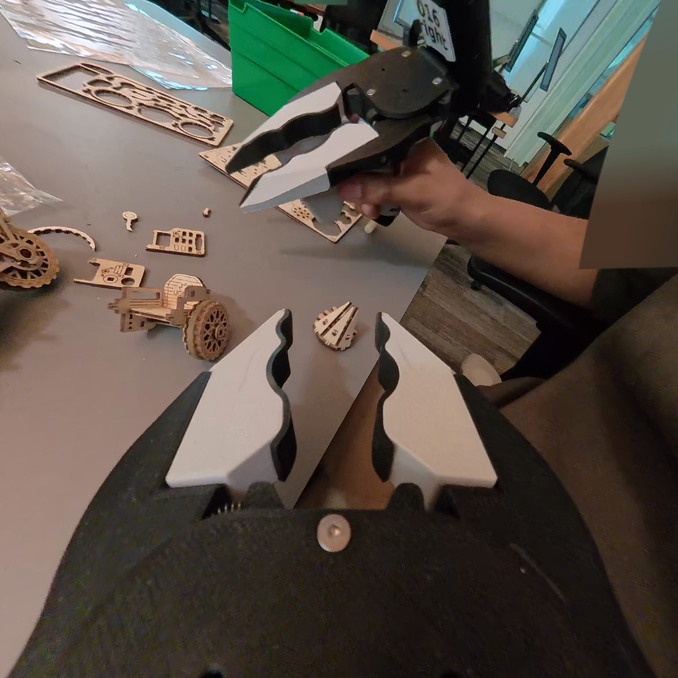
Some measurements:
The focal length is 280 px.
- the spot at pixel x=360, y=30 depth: 243.0 cm
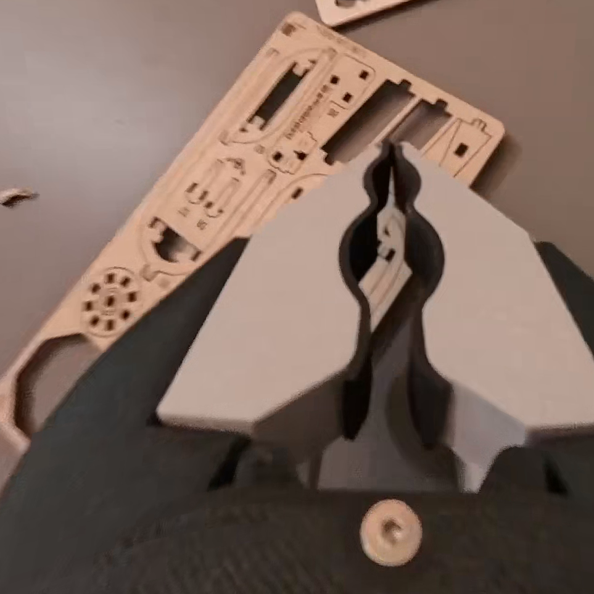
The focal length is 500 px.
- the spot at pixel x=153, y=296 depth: 17.6 cm
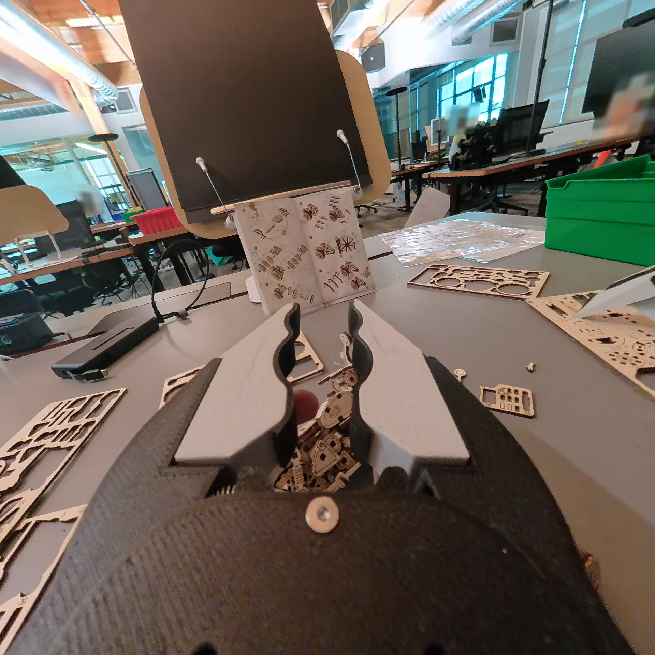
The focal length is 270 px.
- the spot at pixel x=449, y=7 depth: 477.7 cm
